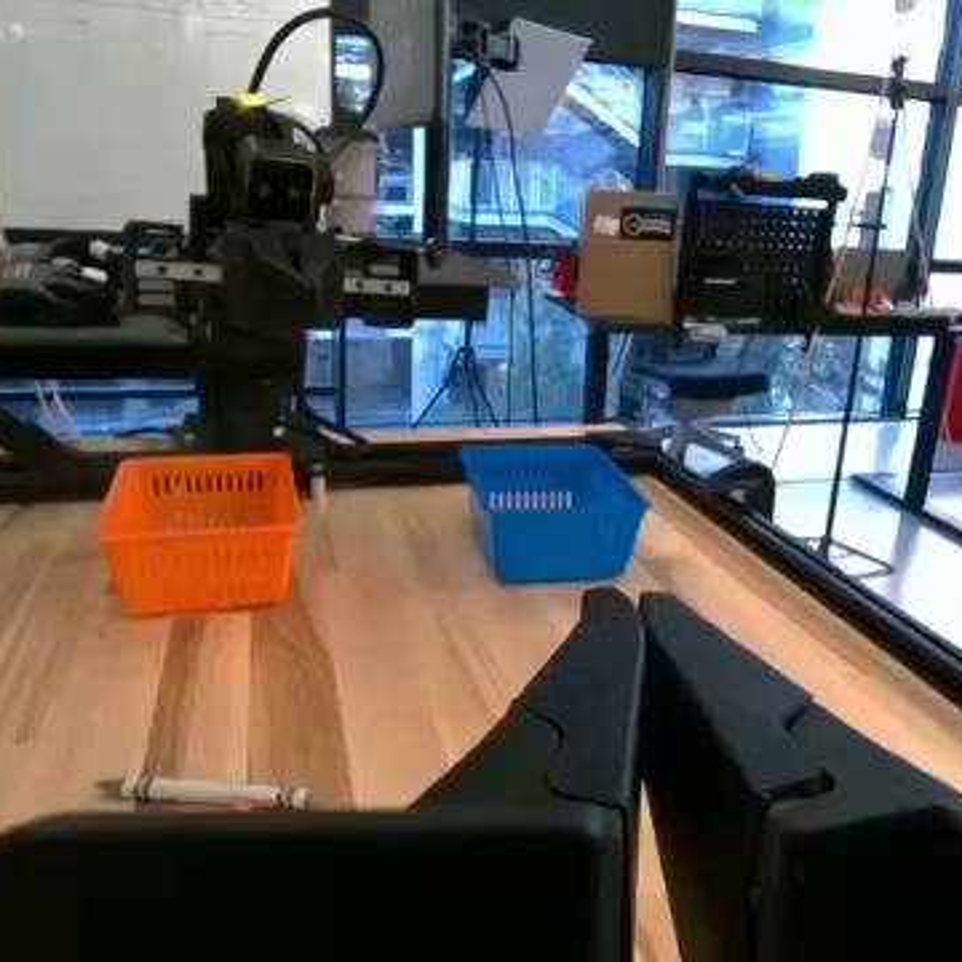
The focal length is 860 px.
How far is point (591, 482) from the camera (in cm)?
70.1
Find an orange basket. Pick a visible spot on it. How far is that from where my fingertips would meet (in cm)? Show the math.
Where the fingertips would meet: at (647, 629), depth ≈ 10.9 cm
Orange basket: at (183, 506), depth ≈ 62.3 cm
Ahead = object depth - fingertip depth = 62.3 - 10.9 = 51.4 cm
Right of the fingertips ≈ -28.7 cm
Down from the fingertips ≈ -0.1 cm
Straight-line distance = √(ahead² + right² + down²) = √(51.4² + (-28.7)² + (-0.1)²) = 58.9 cm
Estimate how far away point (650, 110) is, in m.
3.680
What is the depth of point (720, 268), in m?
2.518
